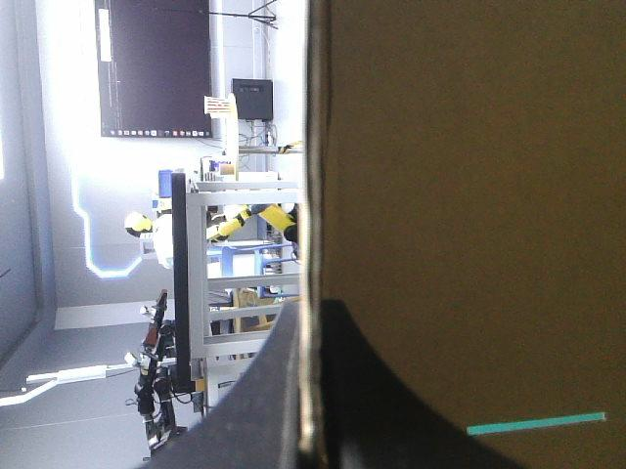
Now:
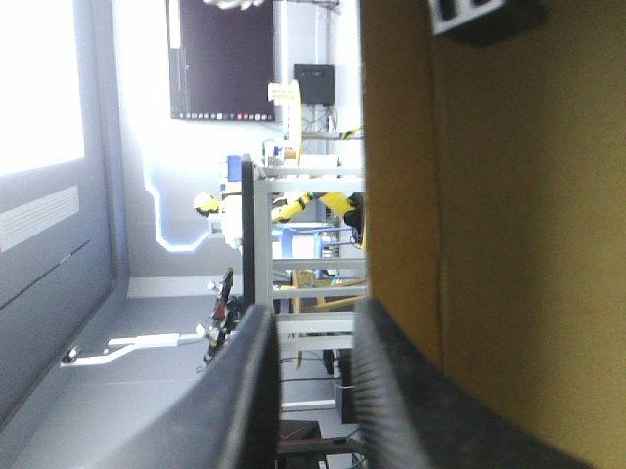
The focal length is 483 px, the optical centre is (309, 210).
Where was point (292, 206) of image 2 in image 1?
[231, 223]
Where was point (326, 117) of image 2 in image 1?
[265, 133]
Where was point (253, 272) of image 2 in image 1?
[186, 292]
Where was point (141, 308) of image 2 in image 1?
[68, 340]
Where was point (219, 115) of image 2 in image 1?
[153, 132]
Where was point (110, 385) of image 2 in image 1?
[34, 424]
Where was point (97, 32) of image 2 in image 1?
[18, 45]
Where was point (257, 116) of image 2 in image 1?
[194, 132]
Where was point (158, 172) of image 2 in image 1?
[88, 193]
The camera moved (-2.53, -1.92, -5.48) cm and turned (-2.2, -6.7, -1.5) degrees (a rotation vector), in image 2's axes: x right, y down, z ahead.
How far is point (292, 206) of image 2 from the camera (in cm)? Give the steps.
Match in image 1: (231, 223)
Lens distortion: small
With the camera's turn undone = (231, 223) rotated by (2.2, 6.7, 1.5) degrees = (288, 203)
Parallax in x = 288 - 292 = -4 px, too small to triangulate
Depth by eye ≈ 370.4 cm
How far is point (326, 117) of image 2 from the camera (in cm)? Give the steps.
Match in image 1: (265, 133)
Lens distortion: small
With the camera's turn undone = (265, 133) rotated by (2.2, 6.7, 1.5) degrees = (324, 114)
Parallax in y = 114 - 117 = -3 px, too small to triangulate
Depth by eye ≈ 590.9 cm
